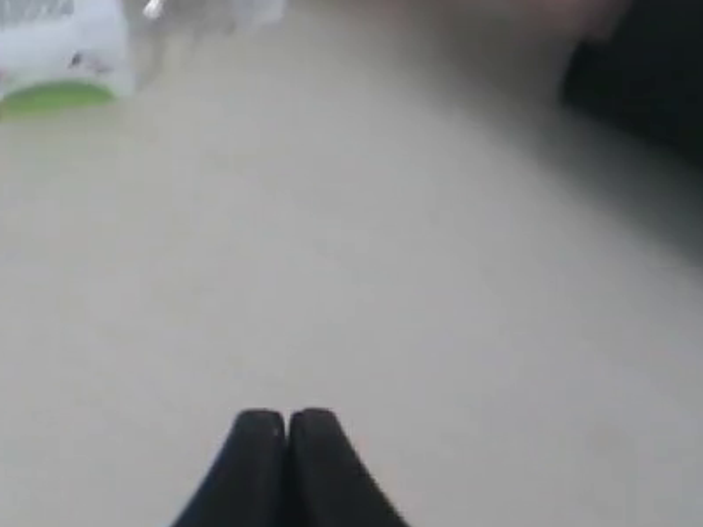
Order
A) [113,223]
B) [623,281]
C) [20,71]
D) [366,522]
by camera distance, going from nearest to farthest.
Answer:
[366,522]
[20,71]
[113,223]
[623,281]

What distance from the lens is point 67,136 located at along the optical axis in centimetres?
29.3

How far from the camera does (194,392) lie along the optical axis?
28.0cm

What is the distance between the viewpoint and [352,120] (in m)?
0.315

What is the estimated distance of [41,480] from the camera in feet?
0.868

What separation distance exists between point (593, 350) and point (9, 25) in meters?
0.217

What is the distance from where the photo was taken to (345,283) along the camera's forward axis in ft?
0.979

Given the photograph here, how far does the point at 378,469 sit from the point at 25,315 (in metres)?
0.125

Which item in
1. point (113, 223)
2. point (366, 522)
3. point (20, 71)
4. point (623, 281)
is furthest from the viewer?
point (623, 281)

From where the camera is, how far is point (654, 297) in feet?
1.049

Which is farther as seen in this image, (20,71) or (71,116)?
(71,116)

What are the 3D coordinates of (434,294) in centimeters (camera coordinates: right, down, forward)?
(2.9, 1.1, 30.3)

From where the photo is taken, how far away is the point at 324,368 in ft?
0.952

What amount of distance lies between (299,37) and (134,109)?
0.222ft

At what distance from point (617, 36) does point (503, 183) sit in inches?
2.54

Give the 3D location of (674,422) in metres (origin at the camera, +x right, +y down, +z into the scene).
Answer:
(0.110, 0.054, 0.311)

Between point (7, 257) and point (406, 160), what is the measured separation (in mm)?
142

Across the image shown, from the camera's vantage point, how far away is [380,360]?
0.966ft

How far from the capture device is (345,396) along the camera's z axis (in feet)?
0.950

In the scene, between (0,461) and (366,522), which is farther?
(0,461)

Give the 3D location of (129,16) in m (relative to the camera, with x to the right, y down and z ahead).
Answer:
(-0.081, -0.090, 0.309)

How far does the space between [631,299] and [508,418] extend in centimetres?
6.3

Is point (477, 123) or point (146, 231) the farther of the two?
point (477, 123)
